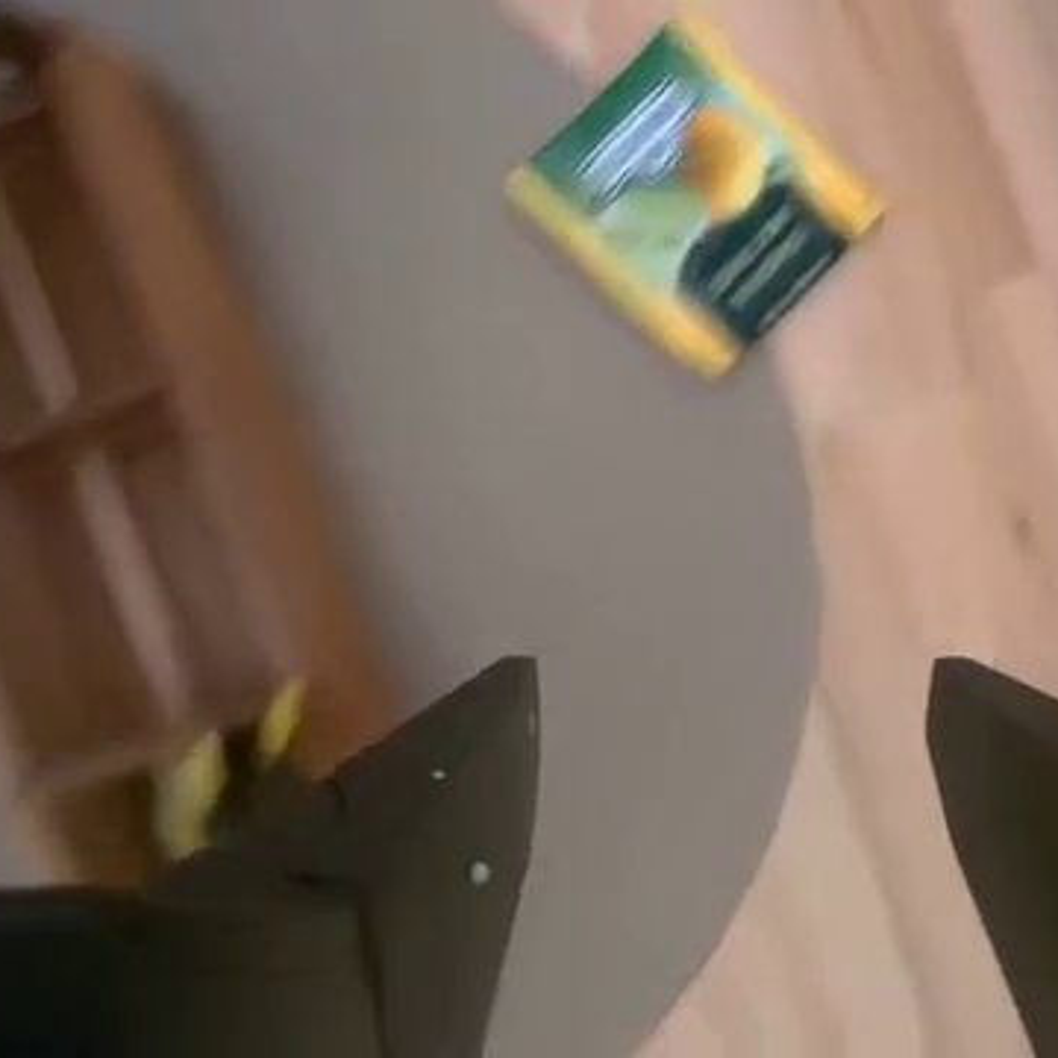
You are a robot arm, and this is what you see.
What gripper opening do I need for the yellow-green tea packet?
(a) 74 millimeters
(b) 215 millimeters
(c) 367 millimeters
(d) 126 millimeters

a

